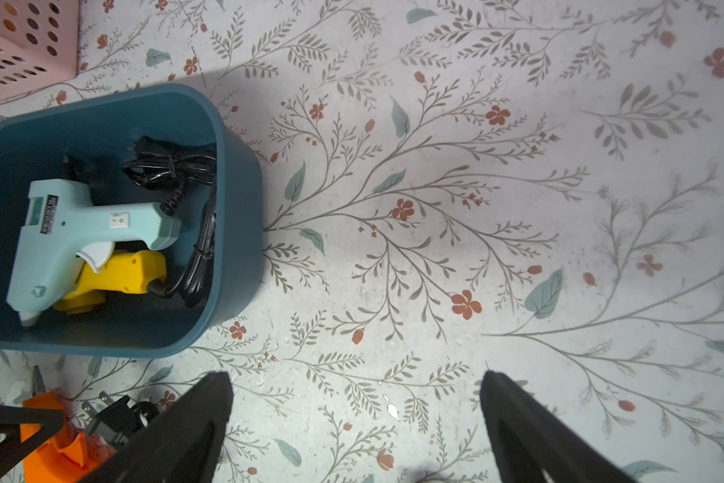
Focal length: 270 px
To avoid the pale blue glue gun at [71, 232], the gripper should sidestep right.
The gripper lines up with the yellow glue gun at [128, 272] by moving to the left.
To line up with the gripper, the teal storage box at [57, 129] should be shifted sideways, as seen in the image, to the right.
